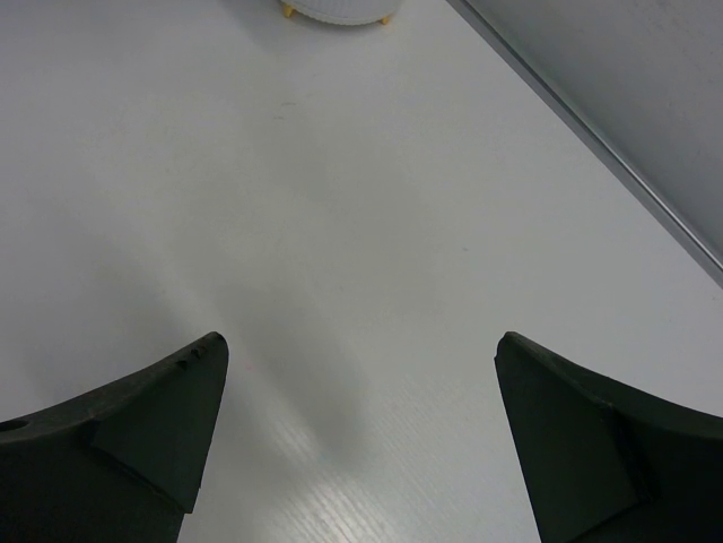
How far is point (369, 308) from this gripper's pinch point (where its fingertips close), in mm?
158

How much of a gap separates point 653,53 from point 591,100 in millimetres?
69

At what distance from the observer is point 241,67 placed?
1.138ft

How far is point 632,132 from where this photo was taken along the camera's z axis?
0.450 metres

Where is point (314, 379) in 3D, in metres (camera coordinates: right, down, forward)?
(-0.033, 0.066, 0.281)

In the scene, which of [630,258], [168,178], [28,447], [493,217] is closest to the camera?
[28,447]

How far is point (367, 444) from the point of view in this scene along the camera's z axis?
0.905 ft

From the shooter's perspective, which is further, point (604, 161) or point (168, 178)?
point (604, 161)

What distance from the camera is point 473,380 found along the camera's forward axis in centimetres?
30.8

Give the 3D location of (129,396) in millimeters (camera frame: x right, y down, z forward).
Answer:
(-49, 25, 92)

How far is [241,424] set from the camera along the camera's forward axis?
261mm

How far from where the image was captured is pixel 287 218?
12.33 inches

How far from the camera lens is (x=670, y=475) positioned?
0.065 metres

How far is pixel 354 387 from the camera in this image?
28.6 centimetres

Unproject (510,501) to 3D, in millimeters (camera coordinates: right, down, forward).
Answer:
(93, 148, 287)

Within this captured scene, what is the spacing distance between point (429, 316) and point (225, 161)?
0.599 ft

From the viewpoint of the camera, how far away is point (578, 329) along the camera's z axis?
13.58 inches

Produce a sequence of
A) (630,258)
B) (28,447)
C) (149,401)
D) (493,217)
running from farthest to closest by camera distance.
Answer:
1. (630,258)
2. (493,217)
3. (149,401)
4. (28,447)

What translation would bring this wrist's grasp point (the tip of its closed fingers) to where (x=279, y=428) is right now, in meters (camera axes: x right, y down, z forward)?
(-0.051, 0.069, 0.117)

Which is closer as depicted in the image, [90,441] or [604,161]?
[90,441]

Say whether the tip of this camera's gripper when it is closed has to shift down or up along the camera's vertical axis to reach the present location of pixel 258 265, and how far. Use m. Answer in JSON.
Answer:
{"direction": "up", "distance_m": 0.029}

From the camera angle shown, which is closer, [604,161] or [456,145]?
[456,145]

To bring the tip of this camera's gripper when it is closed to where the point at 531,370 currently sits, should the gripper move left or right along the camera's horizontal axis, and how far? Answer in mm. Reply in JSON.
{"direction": "right", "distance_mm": 46}

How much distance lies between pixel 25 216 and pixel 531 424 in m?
0.304

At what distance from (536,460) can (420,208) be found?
251mm

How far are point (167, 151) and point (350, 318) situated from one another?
0.565ft

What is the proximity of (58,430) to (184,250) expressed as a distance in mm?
229
